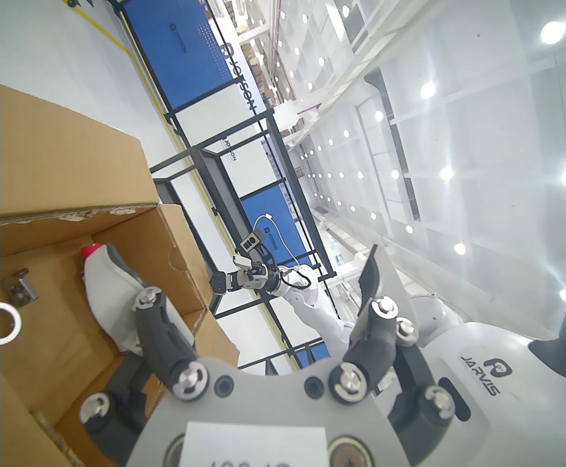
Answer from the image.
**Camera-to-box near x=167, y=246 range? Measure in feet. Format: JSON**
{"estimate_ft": 1.3}

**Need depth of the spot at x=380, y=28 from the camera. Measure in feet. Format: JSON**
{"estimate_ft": 10.3}

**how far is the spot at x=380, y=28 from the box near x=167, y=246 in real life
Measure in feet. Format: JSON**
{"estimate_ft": 15.6}

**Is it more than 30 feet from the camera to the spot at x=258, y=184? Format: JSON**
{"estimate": false}

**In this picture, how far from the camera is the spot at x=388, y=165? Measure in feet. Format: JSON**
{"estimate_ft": 16.2}

